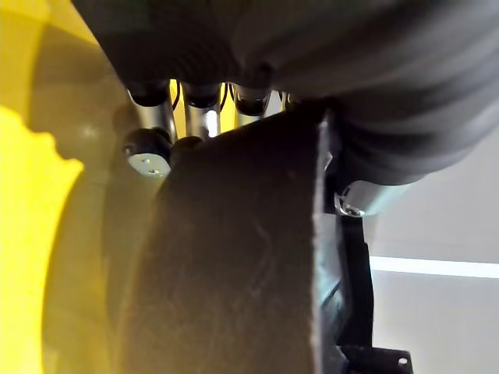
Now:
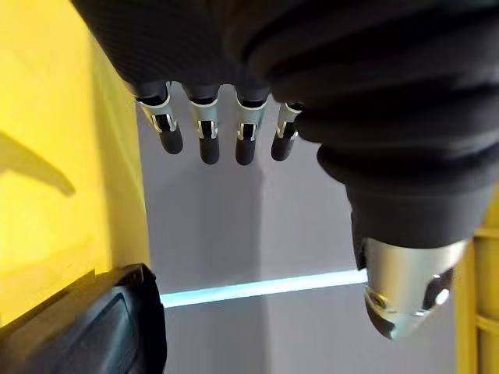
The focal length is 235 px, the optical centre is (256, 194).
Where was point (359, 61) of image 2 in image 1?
on the gripper
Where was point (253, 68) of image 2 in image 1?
on the gripper
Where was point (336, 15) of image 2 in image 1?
on the gripper
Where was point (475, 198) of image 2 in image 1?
on the gripper
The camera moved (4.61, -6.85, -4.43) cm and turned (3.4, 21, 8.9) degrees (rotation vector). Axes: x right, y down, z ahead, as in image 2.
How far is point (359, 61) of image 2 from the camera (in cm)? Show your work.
Same point in image 1: it moves with the camera, so can't triangulate
Estimated depth ≈ 4.9 cm
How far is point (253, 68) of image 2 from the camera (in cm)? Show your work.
Same point in image 1: it moves with the camera, so can't triangulate
Estimated depth ≈ 6.3 cm
